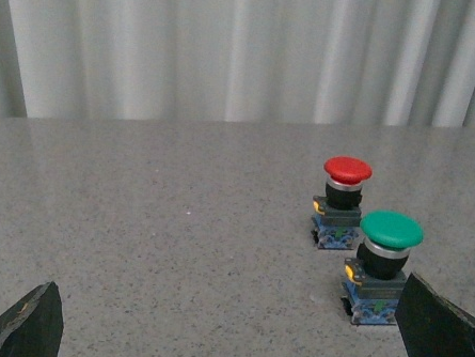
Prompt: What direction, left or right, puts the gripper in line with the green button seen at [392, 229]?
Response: right

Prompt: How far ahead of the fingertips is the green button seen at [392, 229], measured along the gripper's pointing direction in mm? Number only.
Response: 142

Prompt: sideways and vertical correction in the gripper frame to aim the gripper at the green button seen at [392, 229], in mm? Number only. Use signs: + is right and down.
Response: (120, 80)

